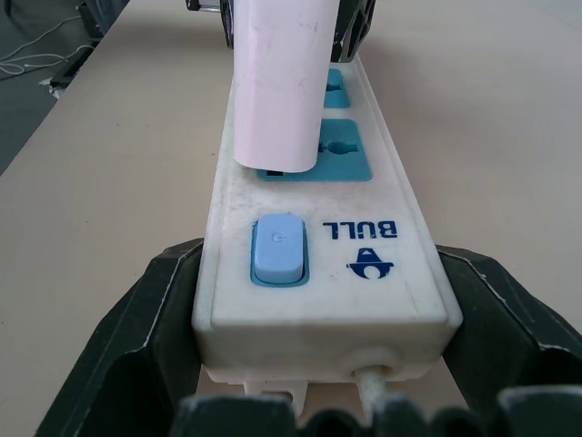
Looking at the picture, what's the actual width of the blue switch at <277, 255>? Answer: 0.011 m.
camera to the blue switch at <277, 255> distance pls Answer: 0.079 m.
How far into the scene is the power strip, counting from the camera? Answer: 0.075 m.
